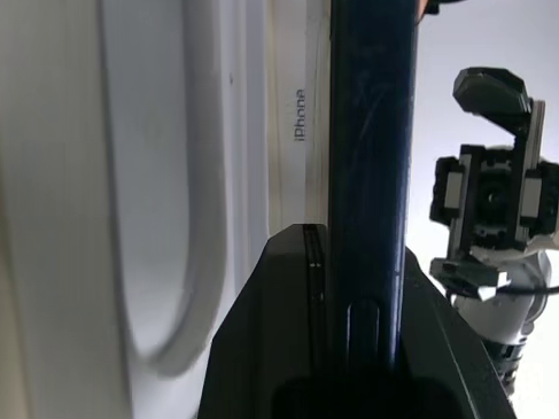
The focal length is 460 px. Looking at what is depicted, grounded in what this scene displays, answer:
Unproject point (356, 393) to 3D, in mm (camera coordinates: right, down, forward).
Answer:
(10, 25, 61)

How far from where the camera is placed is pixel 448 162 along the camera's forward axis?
22.8 cm

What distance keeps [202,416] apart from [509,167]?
201 mm

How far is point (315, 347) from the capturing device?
0.210ft

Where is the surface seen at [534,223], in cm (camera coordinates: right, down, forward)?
(12.0, 0.7, 20.9)

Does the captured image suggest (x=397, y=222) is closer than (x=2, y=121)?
Yes

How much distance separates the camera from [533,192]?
0.208 meters

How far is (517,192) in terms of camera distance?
0.211m

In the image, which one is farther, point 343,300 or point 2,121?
point 2,121

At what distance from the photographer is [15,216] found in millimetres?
94

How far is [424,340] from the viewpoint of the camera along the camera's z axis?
65mm

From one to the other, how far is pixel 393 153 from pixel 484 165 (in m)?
0.180

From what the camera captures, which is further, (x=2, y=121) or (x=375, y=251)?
(x=2, y=121)

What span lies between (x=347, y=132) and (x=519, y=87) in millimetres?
187

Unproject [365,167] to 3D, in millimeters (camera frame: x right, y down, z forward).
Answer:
(11, -5, 58)

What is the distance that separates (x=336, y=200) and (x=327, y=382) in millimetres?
25

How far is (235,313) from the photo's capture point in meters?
0.068

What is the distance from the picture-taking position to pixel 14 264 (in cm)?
9.4

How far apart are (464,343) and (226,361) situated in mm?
35

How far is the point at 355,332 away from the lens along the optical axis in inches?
2.38

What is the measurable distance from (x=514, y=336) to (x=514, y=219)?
157mm
